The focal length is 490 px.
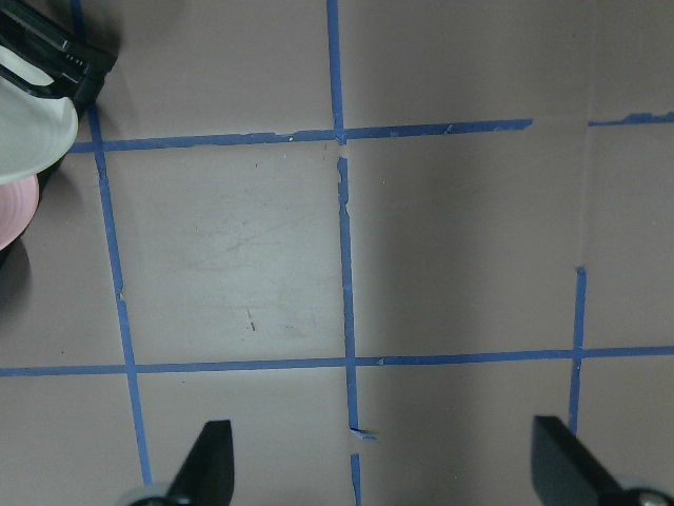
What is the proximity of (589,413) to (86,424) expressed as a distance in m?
0.565

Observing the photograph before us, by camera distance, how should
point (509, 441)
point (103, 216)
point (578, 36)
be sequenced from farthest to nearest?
point (509, 441) → point (103, 216) → point (578, 36)

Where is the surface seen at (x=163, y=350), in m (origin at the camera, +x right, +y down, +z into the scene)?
(-0.194, 0.108, 0.533)

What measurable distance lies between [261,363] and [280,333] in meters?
0.041

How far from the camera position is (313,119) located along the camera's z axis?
18.62 inches

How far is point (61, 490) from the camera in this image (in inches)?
22.71

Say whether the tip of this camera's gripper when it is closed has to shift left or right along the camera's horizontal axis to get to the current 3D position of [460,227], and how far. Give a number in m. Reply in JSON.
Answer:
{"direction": "right", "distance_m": 0.109}

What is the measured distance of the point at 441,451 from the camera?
552 millimetres

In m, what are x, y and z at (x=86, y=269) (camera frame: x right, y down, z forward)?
(-0.269, 0.018, 0.514)

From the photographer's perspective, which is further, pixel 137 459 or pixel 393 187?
pixel 137 459

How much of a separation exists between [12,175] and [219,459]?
1.150 feet

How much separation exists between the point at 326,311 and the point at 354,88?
0.746ft

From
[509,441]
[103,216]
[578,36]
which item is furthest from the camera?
[509,441]

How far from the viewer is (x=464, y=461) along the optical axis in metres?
0.553

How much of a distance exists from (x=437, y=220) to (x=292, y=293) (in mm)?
168

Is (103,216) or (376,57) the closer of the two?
(376,57)

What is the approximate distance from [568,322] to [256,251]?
335mm

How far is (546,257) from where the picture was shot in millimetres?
497

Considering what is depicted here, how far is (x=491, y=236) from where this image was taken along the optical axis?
494 mm

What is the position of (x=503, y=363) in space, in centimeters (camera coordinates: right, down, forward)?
(17.5, 12.0, 52.5)

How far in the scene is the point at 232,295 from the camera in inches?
20.32

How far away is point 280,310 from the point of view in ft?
1.700

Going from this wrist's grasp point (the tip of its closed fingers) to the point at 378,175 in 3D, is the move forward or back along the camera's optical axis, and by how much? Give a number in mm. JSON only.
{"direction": "forward", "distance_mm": 323}

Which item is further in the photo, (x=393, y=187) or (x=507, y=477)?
(x=507, y=477)

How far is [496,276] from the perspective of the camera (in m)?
0.503

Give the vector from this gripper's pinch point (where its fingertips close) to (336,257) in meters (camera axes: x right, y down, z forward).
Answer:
(-0.017, -0.053, 0.343)

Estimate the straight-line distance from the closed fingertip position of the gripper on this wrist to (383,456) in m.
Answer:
0.433
